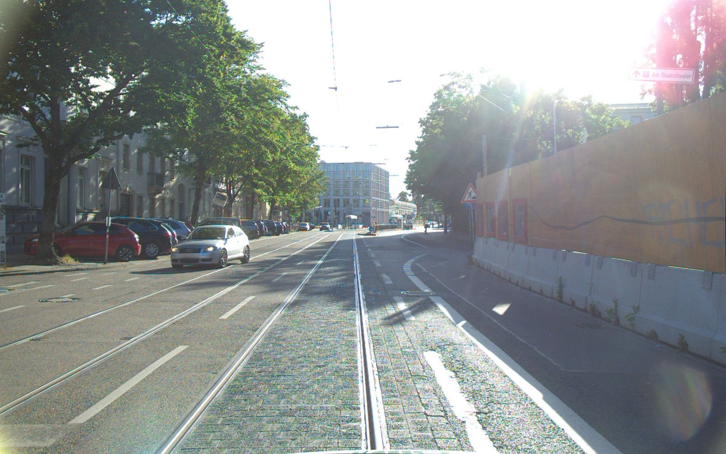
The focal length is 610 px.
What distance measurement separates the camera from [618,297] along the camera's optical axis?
9945 millimetres

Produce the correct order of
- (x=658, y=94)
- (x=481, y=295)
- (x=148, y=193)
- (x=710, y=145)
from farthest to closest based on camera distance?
(x=148, y=193), (x=658, y=94), (x=481, y=295), (x=710, y=145)

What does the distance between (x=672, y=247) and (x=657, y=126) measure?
1.63 meters

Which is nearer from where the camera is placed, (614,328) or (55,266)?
(614,328)

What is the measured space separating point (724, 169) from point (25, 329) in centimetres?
917

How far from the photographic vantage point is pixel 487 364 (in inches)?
257

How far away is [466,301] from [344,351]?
4.99 m

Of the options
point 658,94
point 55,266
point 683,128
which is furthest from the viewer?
point 658,94

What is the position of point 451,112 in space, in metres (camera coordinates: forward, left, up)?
(46.64, -6.30, 8.04)

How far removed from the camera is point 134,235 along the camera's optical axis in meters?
23.8

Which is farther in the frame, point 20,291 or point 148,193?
point 148,193

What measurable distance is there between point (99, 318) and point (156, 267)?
36.5ft

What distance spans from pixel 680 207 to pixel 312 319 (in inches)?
214

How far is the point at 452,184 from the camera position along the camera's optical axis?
1924 inches

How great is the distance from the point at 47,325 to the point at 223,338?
3007 millimetres

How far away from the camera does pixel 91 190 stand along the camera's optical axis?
114ft

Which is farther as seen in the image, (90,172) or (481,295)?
(90,172)

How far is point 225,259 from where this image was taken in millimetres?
20851

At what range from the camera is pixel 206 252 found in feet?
66.4

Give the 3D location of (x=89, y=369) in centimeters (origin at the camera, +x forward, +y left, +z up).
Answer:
(625, 286, -142)

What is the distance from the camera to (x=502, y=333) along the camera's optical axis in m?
8.48

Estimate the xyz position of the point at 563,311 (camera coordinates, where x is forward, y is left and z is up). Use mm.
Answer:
(10776, -3432, -1485)

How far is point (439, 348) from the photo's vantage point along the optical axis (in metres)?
7.41
